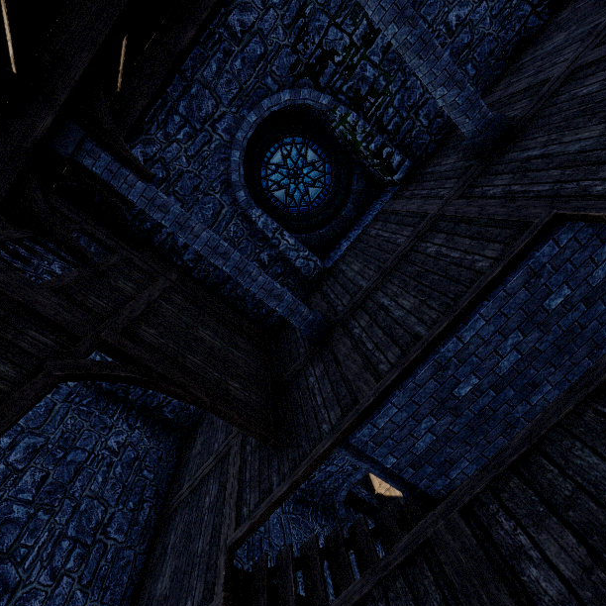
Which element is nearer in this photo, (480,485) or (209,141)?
(480,485)

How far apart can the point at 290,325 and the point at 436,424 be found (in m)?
4.80

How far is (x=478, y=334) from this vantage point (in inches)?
150

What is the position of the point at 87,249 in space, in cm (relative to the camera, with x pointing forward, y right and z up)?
(563, -384, 96)

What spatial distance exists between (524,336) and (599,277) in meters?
1.09

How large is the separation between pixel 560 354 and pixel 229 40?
8517 millimetres

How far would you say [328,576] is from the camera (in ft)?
30.3

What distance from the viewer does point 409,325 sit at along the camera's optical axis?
14.4ft

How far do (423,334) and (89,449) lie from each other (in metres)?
7.86

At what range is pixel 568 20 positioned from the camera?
21.2ft

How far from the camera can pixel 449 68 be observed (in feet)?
16.7

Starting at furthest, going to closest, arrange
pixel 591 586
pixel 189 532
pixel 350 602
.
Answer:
1. pixel 189 532
2. pixel 350 602
3. pixel 591 586

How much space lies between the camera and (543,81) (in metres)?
5.69

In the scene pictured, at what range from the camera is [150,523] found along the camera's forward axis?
22.9ft

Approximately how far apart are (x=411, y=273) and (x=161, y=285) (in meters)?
4.78

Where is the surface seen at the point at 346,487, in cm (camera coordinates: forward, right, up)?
(1121, 152, -651)

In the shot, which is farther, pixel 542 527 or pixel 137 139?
pixel 137 139

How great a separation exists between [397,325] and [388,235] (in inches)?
117

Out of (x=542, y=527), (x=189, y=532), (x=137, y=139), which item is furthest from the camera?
(x=137, y=139)

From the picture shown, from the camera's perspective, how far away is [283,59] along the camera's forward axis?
709 centimetres

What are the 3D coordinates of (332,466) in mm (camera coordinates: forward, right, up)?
(10905, 1006, -5620)

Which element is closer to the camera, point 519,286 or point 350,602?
point 350,602

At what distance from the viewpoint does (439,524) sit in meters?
2.49
